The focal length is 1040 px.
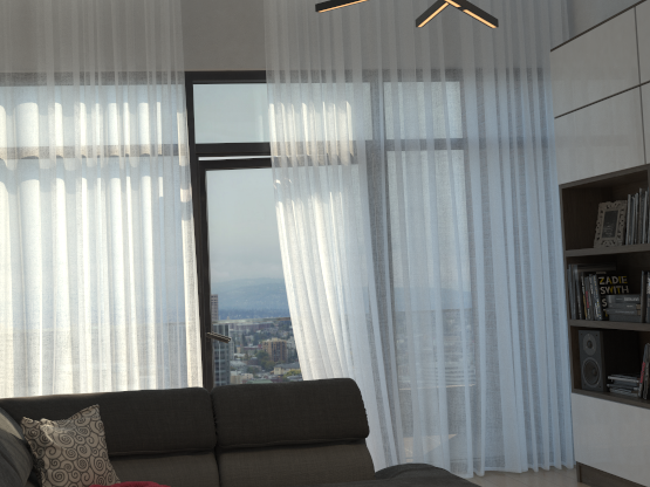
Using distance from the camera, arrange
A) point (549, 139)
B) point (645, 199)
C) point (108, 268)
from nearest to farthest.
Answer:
point (645, 199) < point (108, 268) < point (549, 139)

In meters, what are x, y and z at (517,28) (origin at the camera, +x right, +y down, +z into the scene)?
(1.19, -1.34, 6.48)

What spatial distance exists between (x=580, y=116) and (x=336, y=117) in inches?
55.1

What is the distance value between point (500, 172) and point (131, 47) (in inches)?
92.7

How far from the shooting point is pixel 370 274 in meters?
6.11

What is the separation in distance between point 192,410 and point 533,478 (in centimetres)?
264

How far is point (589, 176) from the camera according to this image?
567cm

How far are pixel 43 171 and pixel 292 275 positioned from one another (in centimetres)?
153

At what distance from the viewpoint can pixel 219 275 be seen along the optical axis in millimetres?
6441

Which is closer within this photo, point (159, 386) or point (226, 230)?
point (159, 386)

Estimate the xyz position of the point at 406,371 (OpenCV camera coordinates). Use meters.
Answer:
(0.48, 0.76, 6.22)

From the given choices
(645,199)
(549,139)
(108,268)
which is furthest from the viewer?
(549,139)

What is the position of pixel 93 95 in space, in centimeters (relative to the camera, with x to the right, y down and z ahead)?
(-133, -85, 587)

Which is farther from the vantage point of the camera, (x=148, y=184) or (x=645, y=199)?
(x=148, y=184)

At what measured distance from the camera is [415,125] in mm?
6226

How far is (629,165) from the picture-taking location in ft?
17.2

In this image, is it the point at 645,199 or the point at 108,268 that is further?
the point at 108,268

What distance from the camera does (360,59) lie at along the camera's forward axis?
6158mm

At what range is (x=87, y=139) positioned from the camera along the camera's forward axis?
19.2 ft

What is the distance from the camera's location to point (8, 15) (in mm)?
5793

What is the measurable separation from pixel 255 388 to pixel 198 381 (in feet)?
4.90

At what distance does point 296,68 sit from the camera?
6095mm

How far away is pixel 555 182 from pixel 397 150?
40.0 inches
